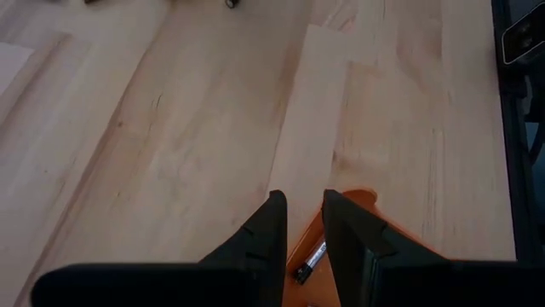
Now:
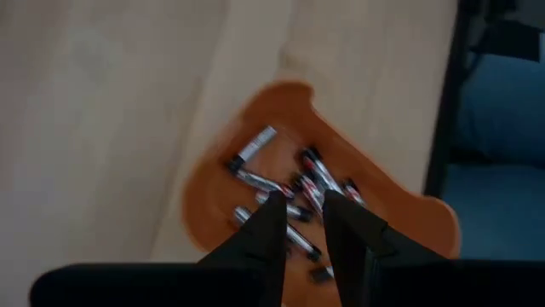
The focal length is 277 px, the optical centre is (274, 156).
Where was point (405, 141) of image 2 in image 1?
[483, 233]
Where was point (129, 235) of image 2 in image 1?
out of view
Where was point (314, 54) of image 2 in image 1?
[367, 154]
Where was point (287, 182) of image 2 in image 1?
hidden
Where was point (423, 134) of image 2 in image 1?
[502, 222]
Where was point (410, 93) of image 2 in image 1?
[474, 180]
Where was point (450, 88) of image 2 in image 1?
[517, 170]
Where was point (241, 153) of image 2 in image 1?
[309, 261]
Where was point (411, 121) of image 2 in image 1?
[483, 210]
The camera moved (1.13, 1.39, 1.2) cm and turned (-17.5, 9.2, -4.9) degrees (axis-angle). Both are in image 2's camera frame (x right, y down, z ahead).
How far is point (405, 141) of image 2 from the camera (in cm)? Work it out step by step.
Match in image 1: (483, 233)
Lens distortion: small
With the camera's turn undone = (483, 233) rotated by (17.5, -9.2, 4.9) degrees = (411, 157)
Shift in y = 157 − 141 = 16 px
Pixels from centre = 157 − 156 = 1 px
Depth = (focal length × move down − pixels from centre × move ahead) / shift = (277 × 1.39 − 1 × 1.2) / 16 = (385.03 − 1.2) / 16 = 383.83 / 16 = 24.0 cm
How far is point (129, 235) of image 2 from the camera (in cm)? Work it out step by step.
Match in image 1: out of view, so can't triangulate
Estimated depth ≈ 17.7 cm
